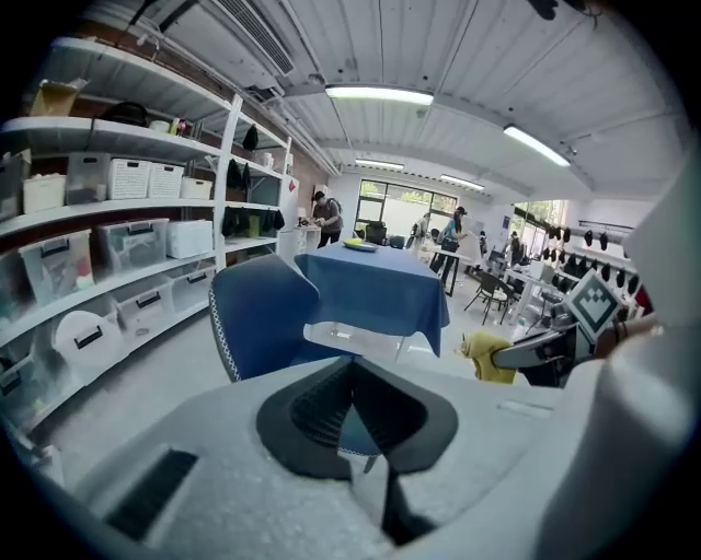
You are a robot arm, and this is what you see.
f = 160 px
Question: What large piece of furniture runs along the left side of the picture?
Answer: It is a white shelving unit holding bins and boxes.

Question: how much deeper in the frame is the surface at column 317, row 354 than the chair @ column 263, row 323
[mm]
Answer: 211 millimetres.

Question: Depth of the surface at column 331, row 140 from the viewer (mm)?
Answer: 3183 millimetres.

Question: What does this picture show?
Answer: A fisheye view from a gripper shows a bright workshop-like room with storage shelves, a table covered in blue cloth, a blue chair and several people in the background.

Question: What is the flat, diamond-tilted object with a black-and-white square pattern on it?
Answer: A printed visual marker

